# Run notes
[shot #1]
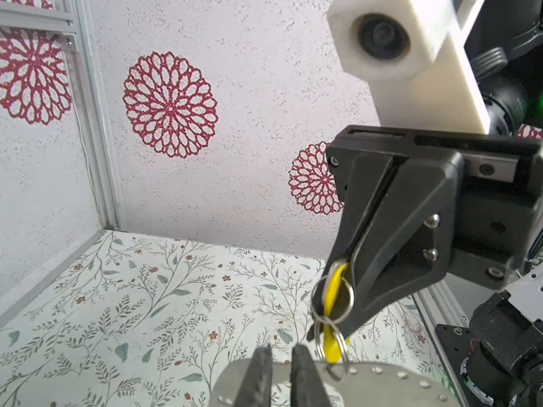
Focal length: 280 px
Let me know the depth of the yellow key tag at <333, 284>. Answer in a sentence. The distance between the lens and the yellow key tag at <333, 284> is 4.4 inches.
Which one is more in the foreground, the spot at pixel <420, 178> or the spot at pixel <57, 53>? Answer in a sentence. In this photo, of the spot at pixel <420, 178> and the spot at pixel <57, 53>, the one closer to the camera is the spot at pixel <420, 178>.
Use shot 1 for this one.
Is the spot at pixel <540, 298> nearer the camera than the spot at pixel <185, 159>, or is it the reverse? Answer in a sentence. Comparing the spot at pixel <540, 298> and the spot at pixel <185, 159>, the smaller distance from the camera belongs to the spot at pixel <540, 298>.
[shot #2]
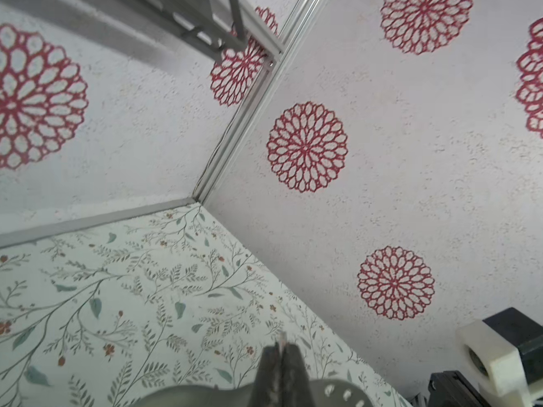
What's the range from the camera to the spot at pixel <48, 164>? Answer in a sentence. The camera is separated from the spot at pixel <48, 164> by 16.0 inches.
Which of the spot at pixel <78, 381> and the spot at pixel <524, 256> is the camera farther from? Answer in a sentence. Of the spot at pixel <78, 381> and the spot at pixel <524, 256>, the one sitting further away is the spot at pixel <524, 256>.
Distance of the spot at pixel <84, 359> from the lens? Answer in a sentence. The spot at pixel <84, 359> appears at a camera distance of 12.8 inches.
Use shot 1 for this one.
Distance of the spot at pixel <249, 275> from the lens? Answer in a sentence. The spot at pixel <249, 275> lies at roughly 23.2 inches from the camera.
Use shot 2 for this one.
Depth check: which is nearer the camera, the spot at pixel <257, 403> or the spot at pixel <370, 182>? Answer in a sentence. In the depth comparison of the spot at pixel <257, 403> and the spot at pixel <370, 182>, the closer one is the spot at pixel <257, 403>.
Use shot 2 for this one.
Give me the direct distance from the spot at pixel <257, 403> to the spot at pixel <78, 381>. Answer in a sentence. The estimated distance from the spot at pixel <78, 381> to the spot at pixel <257, 403> is 13.5 inches.
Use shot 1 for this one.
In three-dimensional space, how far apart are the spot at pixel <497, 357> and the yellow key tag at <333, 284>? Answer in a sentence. The vector from the spot at pixel <497, 357> to the yellow key tag at <333, 284> has a length of 15.6 inches.
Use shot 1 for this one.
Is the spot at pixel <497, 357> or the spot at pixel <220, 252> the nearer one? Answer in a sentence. Of the spot at pixel <220, 252> and the spot at pixel <497, 357>, the one nearer the lens is the spot at pixel <497, 357>.
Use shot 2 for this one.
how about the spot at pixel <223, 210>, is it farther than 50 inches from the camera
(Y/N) N
